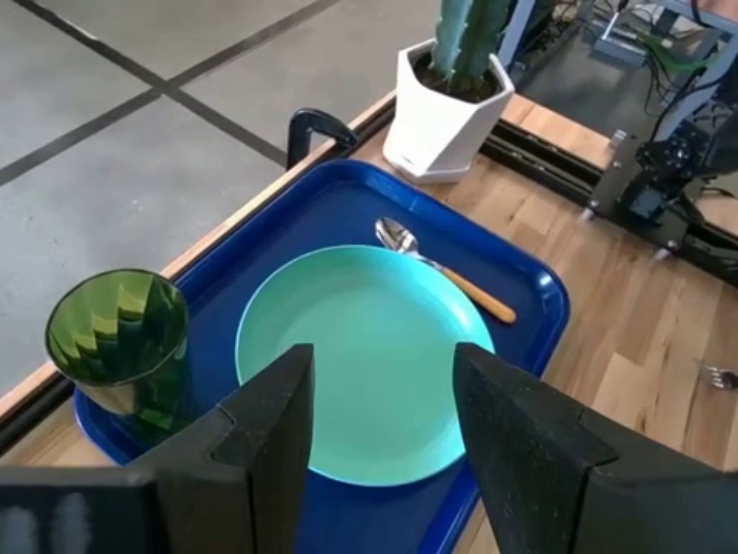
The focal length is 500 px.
gap between jaw tips and the plate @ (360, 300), in centimeters? -> 44.1
gap between jaw tips and the tray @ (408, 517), in centimeters? -> 37.5
gap between jaw tips and the cup, in centimeters? -> 31.4
